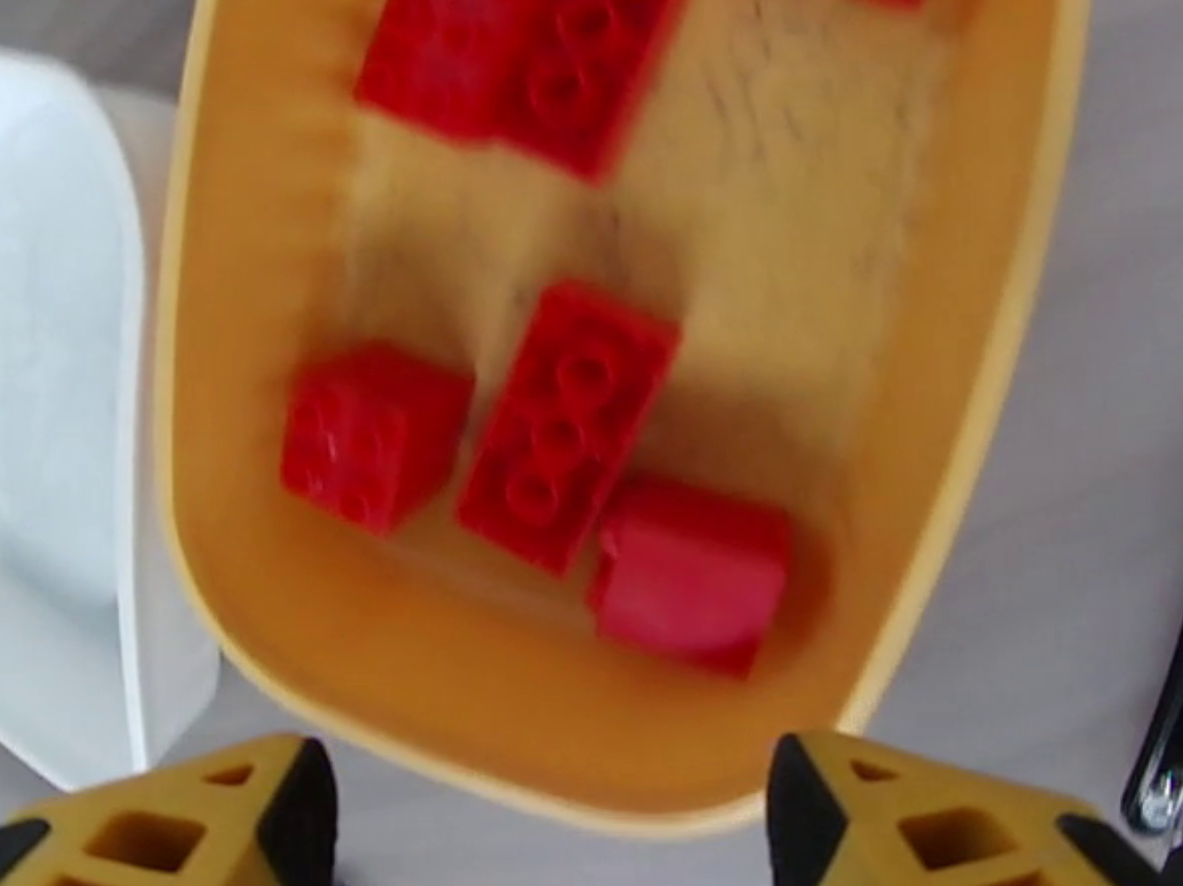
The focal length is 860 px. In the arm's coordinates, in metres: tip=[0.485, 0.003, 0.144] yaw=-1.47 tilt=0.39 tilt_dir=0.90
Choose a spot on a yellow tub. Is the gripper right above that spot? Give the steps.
Yellow tub: at (428, 673)
Going straight down, the gripper lands at: (717, 460)
Offset right in the picture ≈ -0.064 m
Offset up in the picture ≈ -0.051 m
Picture right, in the arm's axes = (cos(yaw), sin(yaw)) = (cos(-1.47), sin(-1.47)) = (0.101, -0.995)
Picture up, in the arm's axes = (-sin(yaw), cos(yaw)) = (0.995, 0.101)
Move = offset right × picture right + offset up × picture up = -0.064 × (0.101, -0.995) + (-0.051) × (0.995, 0.101) = (-0.057, 0.059) m
Target = tip + move = (0.485, 0.003) + (-0.057, 0.059) = (0.428, 0.062) m
Length of the move = √((-0.057)² + 0.059²) = 0.082 m
Lined up (within 0.02 m)? 0.082 ≥ 0.02, so no
